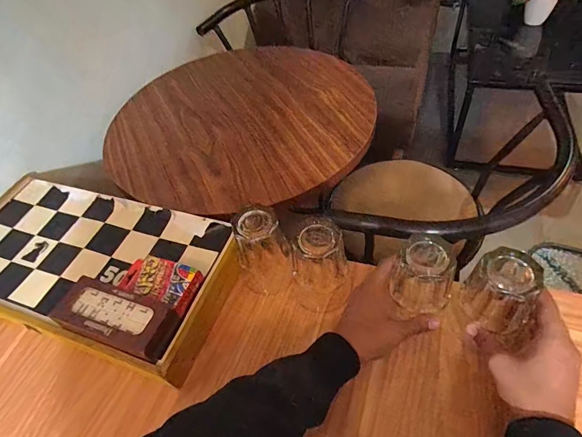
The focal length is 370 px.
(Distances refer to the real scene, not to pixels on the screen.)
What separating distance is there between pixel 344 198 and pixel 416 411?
64.2 centimetres

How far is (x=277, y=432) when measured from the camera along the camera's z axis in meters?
0.391

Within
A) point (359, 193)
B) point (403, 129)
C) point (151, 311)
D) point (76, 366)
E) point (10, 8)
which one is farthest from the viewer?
point (403, 129)

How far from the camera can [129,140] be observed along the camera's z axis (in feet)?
2.660

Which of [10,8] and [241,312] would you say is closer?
[241,312]

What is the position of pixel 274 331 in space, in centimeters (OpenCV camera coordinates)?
(-2.3, 16.3, 53.5)

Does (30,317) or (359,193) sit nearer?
(30,317)

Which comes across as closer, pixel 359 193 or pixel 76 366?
pixel 76 366

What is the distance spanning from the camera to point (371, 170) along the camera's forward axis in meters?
1.023

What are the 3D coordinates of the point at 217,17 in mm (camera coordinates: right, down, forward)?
(-262, -718, 1322)

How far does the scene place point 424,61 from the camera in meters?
2.118

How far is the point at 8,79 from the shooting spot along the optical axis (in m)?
0.677

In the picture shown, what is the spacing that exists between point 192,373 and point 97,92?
0.883 metres

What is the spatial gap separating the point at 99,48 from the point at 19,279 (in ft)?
2.279

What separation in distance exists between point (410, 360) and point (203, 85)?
2.633 ft

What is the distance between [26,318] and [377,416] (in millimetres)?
550

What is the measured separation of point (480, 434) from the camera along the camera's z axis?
422 mm

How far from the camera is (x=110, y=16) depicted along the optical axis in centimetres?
101.5

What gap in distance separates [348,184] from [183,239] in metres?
0.544

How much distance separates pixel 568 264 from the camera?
1.070 m

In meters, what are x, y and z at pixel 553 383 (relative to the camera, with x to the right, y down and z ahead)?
(0.257, 0.162, 0.363)

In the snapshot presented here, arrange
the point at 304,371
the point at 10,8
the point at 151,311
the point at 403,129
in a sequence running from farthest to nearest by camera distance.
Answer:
the point at 403,129
the point at 10,8
the point at 151,311
the point at 304,371

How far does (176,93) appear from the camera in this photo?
943 millimetres
